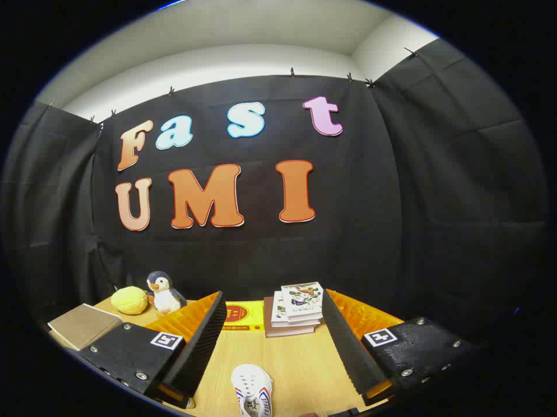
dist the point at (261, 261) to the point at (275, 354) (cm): 49
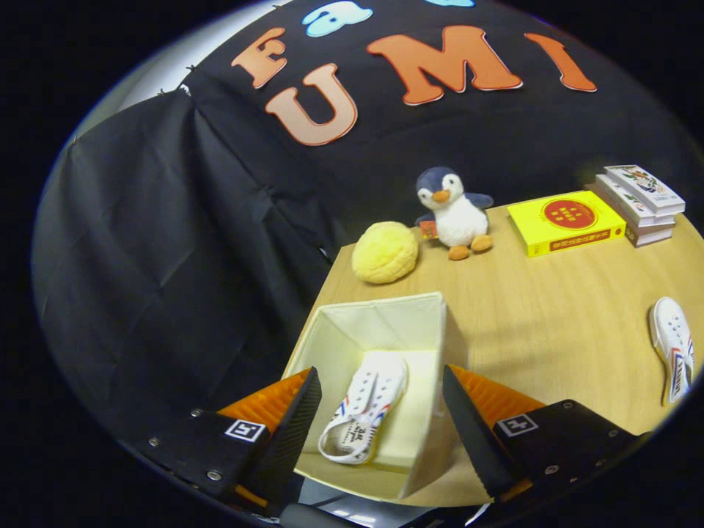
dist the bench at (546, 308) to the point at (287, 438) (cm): 41
